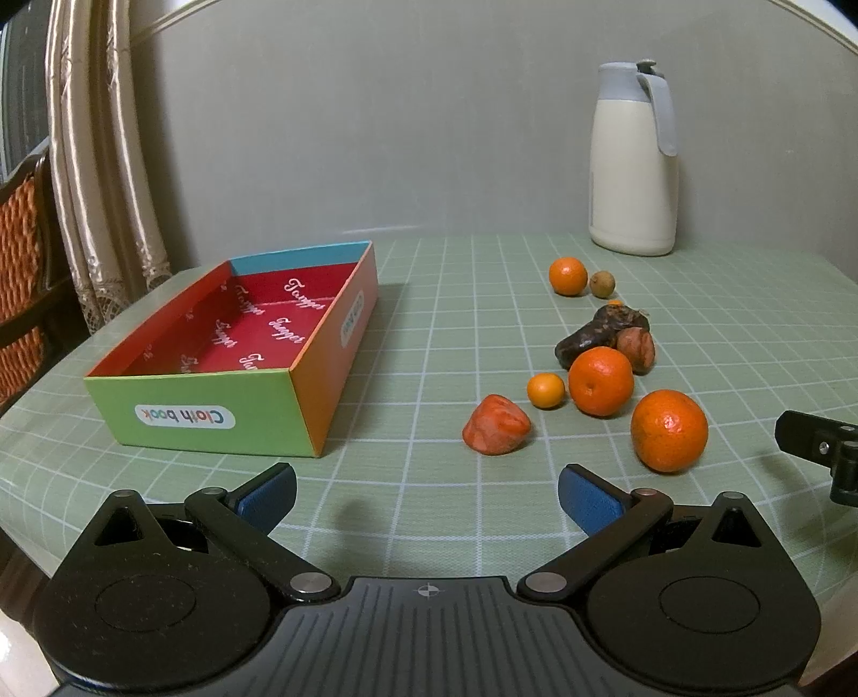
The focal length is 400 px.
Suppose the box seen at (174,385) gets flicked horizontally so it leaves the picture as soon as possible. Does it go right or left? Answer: left
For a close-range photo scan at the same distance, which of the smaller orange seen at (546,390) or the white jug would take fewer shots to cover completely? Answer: the smaller orange
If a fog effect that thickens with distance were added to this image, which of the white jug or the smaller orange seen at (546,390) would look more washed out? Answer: the white jug
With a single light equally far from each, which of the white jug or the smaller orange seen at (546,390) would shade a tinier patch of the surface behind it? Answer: the smaller orange
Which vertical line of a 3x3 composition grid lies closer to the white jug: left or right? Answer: right
